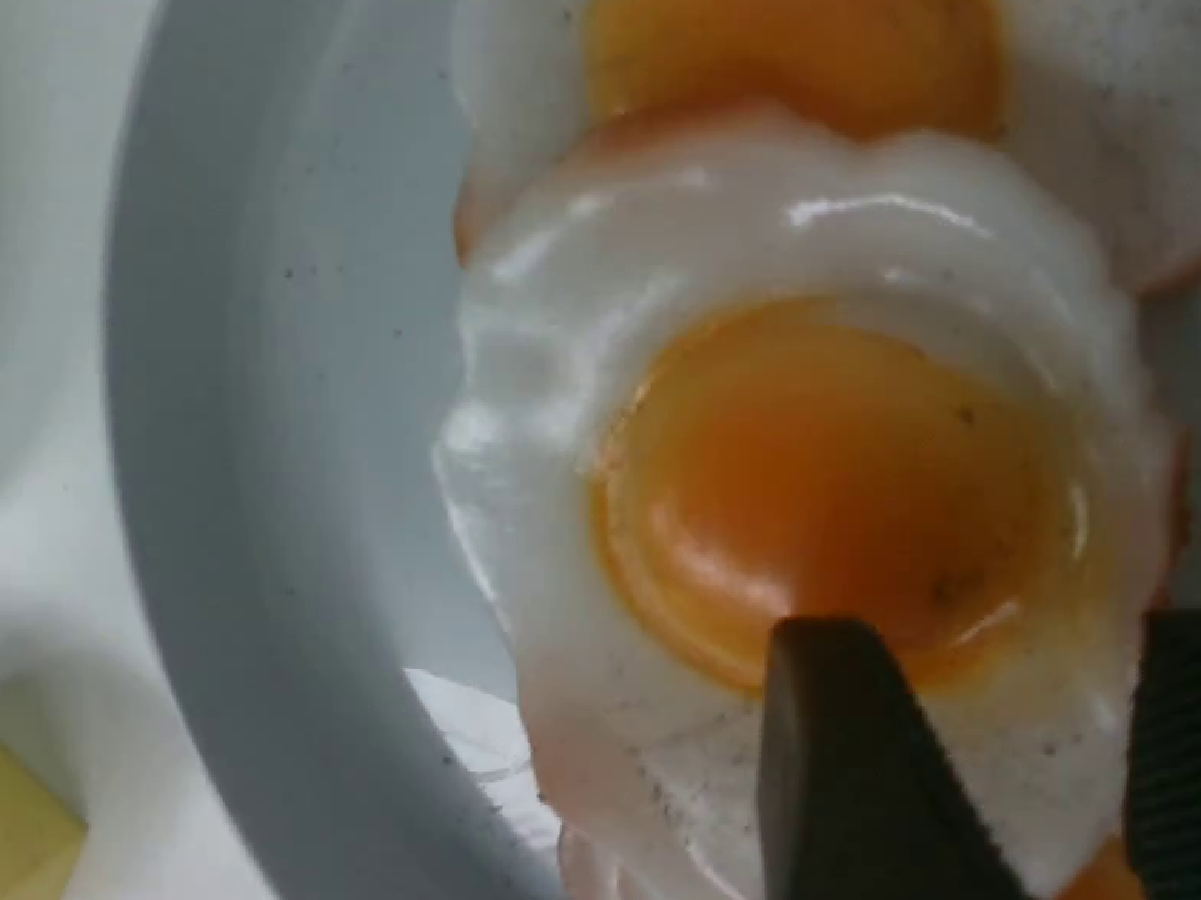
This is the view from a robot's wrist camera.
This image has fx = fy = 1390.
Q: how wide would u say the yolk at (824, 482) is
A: 3.9 cm
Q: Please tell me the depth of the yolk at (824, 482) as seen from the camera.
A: 12.3 cm
